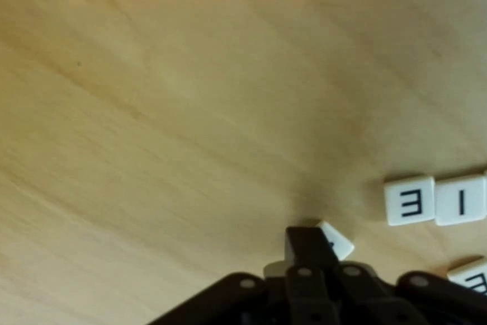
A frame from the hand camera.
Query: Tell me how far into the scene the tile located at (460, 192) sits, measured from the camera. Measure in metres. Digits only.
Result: 0.16
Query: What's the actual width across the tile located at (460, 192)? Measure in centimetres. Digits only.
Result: 2
